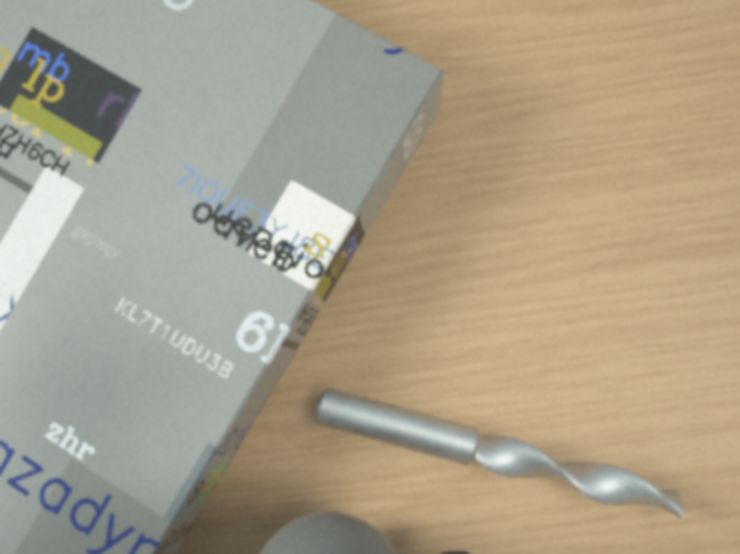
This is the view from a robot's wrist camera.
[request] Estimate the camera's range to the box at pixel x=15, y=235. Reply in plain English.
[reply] It's about 161 millimetres away.
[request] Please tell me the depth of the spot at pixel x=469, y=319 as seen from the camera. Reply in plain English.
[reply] Its depth is about 174 millimetres.
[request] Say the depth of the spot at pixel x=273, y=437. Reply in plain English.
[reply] I'd estimate 172 millimetres.
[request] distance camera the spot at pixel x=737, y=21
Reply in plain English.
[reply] I'd estimate 183 millimetres.
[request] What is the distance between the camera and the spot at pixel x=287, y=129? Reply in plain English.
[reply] The spot at pixel x=287, y=129 sits about 161 millimetres away.
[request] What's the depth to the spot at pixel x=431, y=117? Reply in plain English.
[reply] Roughly 177 millimetres from the viewpoint.
